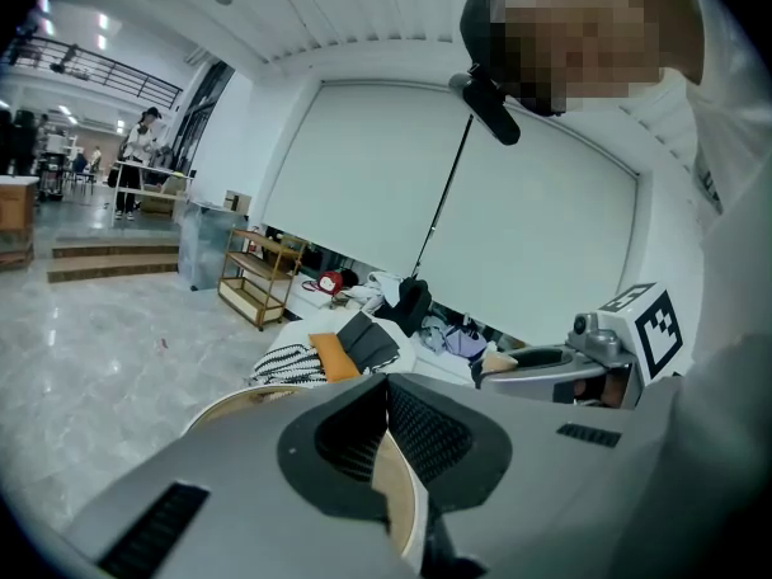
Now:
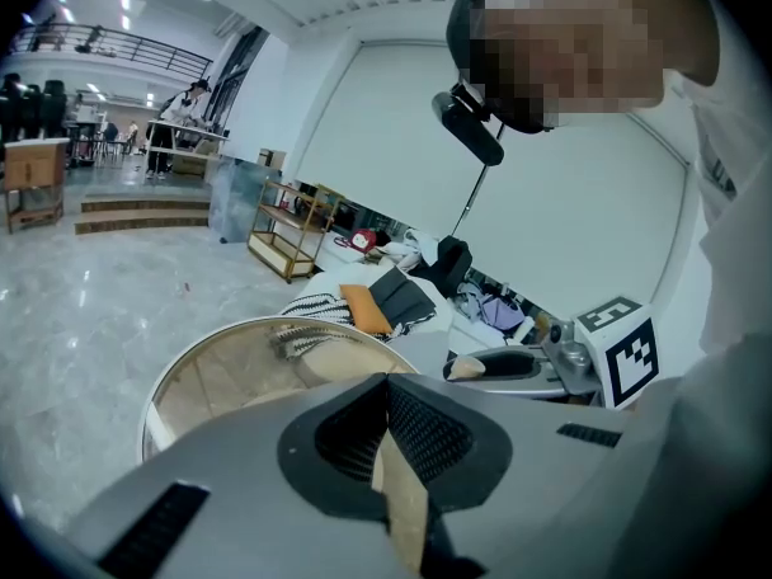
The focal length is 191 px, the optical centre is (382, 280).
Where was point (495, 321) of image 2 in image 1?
[460, 351]
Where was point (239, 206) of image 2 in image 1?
[207, 253]
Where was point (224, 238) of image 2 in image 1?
[194, 285]
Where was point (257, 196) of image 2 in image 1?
[224, 243]
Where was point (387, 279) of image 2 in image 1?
[354, 325]
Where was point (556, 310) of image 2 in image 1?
[517, 332]
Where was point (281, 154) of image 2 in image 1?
[246, 198]
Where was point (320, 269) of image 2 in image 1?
[290, 313]
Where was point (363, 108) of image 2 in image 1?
[324, 152]
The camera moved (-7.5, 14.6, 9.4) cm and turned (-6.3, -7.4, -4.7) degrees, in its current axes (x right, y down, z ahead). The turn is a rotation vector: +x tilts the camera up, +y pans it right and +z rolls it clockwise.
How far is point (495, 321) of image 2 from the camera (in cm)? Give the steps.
In image 1: (460, 351)
Lens distortion: too large to triangulate
Depth ≈ 118.3 cm
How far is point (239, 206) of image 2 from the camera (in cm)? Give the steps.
In image 1: (207, 253)
Lens distortion: too large to triangulate
Depth ≈ 144.1 cm
